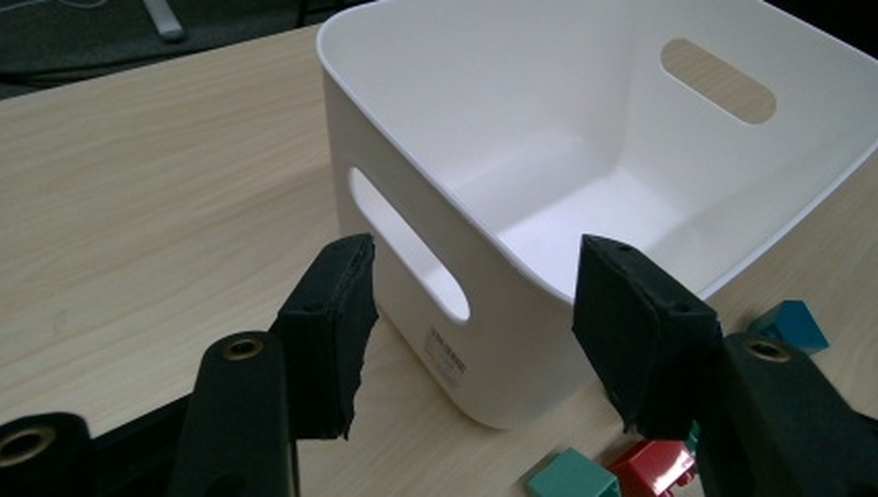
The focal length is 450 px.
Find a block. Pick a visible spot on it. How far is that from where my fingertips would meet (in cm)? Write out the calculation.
Where the fingertips would meet: at (476, 278), depth ≈ 11.4 cm
Block: at (574, 477), depth ≈ 21.4 cm
Forward = object depth - fingertip depth = 21.4 - 11.4 = 10.0 cm
Right of the fingertips ≈ 5.6 cm
Down from the fingertips ≈ 10.2 cm
Total distance = √(forward² + right² + down²) = √(10.0² + 5.6² + 10.2²) = 15.3 cm
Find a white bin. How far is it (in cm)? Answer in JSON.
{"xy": [522, 135], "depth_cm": 36.2}
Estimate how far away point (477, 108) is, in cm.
30.5
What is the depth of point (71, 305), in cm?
25.4
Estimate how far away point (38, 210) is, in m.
0.288
